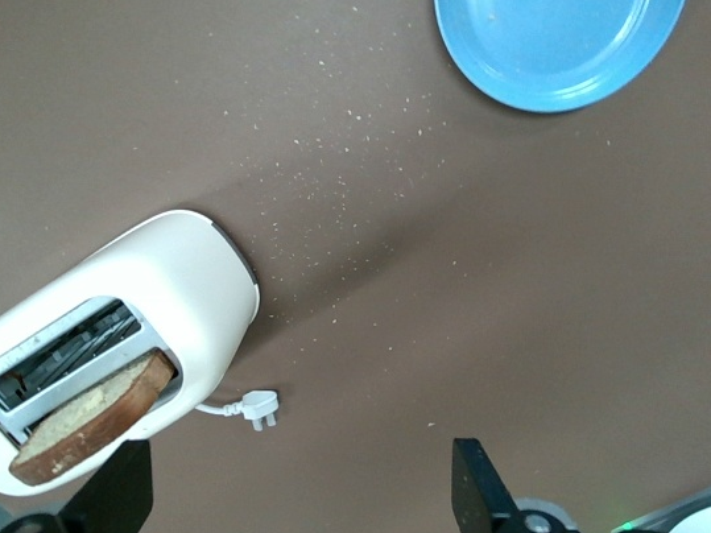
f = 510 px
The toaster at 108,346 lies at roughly 35 cm from the camera.
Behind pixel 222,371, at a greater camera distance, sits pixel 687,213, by 12 cm.
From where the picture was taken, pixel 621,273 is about 50 cm away.
